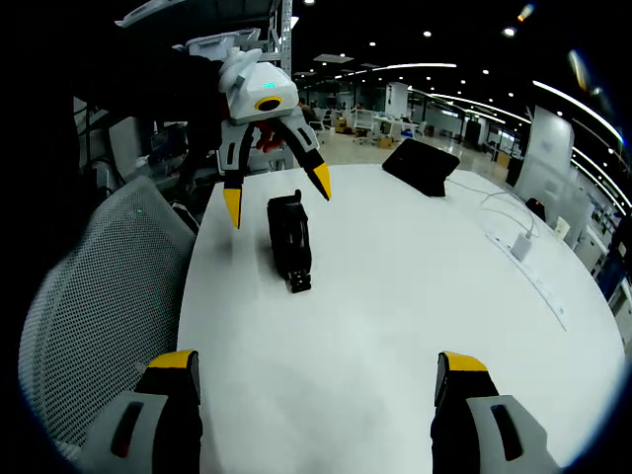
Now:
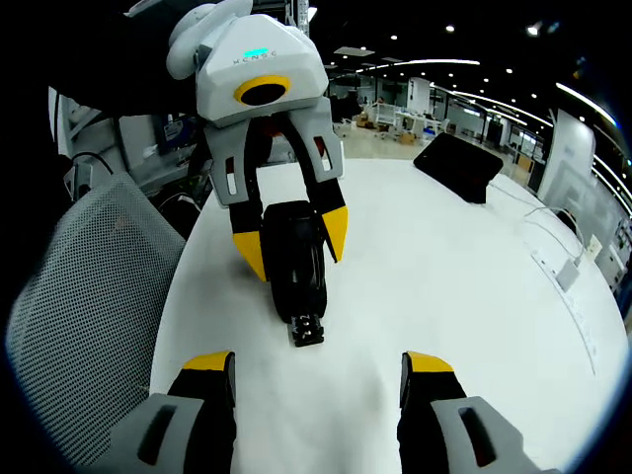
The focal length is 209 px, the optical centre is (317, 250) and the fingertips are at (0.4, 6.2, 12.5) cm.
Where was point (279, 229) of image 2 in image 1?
[279, 210]
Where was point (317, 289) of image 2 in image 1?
[305, 250]
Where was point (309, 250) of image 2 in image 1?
[299, 222]
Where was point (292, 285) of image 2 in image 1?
[289, 245]
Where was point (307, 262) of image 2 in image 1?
[299, 229]
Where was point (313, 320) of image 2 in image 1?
[303, 273]
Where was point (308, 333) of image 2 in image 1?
[300, 281]
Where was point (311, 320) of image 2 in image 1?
[301, 274]
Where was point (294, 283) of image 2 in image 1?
[291, 244]
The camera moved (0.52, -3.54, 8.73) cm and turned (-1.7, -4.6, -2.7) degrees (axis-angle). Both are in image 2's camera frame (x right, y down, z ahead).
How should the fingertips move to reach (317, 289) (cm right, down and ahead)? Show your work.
Match in image 1: (305, 250)
Lens distortion: small
Without the rotation = (305, 250) rotated by (1.7, 4.6, 2.7) degrees = (322, 244)
Parallax in y = 244 - 289 = -45 px
Pixels from centre = 244 - 250 = -6 px
Depth = (focal length * move down - pixels from centre * move ahead) / parallax = (209 * (-3.54) - (-6) * 8.73) / (-45) = (-739.86 - (-52.38)) / (-45) = -687.48 / (-45) = 15.3 cm
Right of the camera = (x - centre x) * depth / focal length = (317 - 317) * 15.3 / 209 = 0.0 cm
Down from the camera = (y - centre y) * depth / focal length = (289 - 250) * 15.3 / 209 = 2.9 cm
From the fingertips = (right, down, depth) - fingertips = (0.0, 2.9, 15.3) - (0.4, 6.2, 12.5) = (-0.4, -3.3, 2.8) cm
Is that point where the fingertips would close? no
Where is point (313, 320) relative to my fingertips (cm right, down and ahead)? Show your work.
Match in image 1: (303, 273)
Lens distortion: small
Without the rotation = (303, 273) rotated by (1.7, 4.6, 2.7) degrees = (319, 266)
Parallax in y = 266 - 320 = -54 px
Pixels from centre = 266 - 250 = 16 px
Depth = (focal length * move down - pixels from centre * move ahead) / parallax = (209 * (-3.54) - 16 * 8.73) / (-54) = (-739.86 - 139.68) / (-54) = -879.54 / (-54) = 16.3 cm
Right of the camera: about -0.4 cm
Down from the camera: about 5.6 cm
From the fingertips = (right, down, depth) - fingertips = (-0.4, 5.6, 16.3) - (0.4, 6.2, 12.5) = (-0.8, -0.6, 3.8) cm
Is that point where the fingertips would close? no
